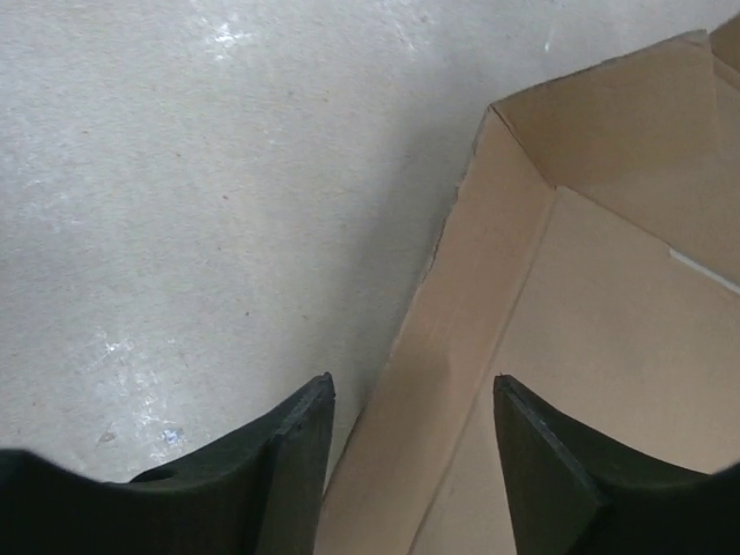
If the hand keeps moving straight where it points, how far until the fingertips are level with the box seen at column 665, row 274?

In the pointing direction, the distance still to close between the jaws and the box is 6.3cm.

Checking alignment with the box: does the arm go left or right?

Relative to the end effector, the box falls on the right.

